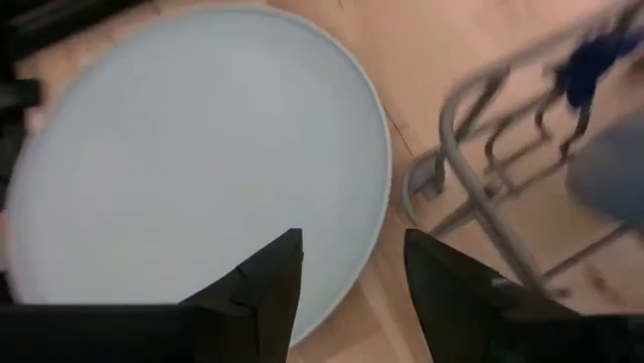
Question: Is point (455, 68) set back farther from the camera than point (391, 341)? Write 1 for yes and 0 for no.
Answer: 1

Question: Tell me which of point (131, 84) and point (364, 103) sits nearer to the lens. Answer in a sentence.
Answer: Comparing how far point (131, 84) and point (364, 103) are from the camera, the nearer is point (364, 103).

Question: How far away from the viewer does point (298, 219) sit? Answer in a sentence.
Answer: From the viewpoint of this photo, point (298, 219) is 8.9in away.

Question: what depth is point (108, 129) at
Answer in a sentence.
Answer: Measured from the camera, point (108, 129) is 10.5in away.

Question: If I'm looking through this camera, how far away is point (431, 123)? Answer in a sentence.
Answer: The photo places point (431, 123) at a depth of 9.5in.

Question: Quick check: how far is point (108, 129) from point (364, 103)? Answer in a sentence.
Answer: As the crow flies, point (108, 129) to point (364, 103) is 8.3in.

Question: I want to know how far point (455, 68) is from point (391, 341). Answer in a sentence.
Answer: A string stretched from point (455, 68) to point (391, 341) would measure 8.0in.

